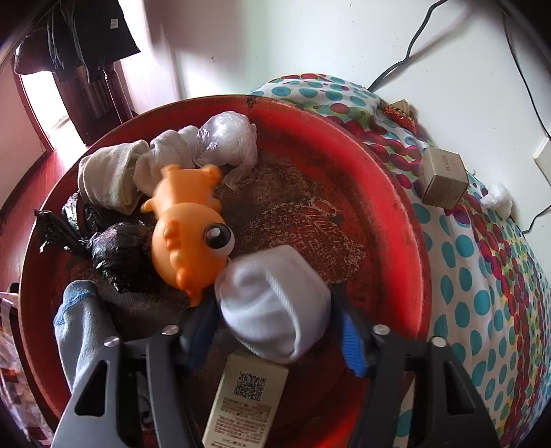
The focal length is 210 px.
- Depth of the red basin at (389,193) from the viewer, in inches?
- About 5.4 inches
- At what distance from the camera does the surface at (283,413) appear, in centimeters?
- About 9.3 centimeters
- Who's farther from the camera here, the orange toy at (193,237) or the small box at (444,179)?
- The small box
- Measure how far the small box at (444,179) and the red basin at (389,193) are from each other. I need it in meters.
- About 0.076 meters
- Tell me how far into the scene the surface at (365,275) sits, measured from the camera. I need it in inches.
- About 5.5 inches
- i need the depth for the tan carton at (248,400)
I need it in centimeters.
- About 7.5 centimeters
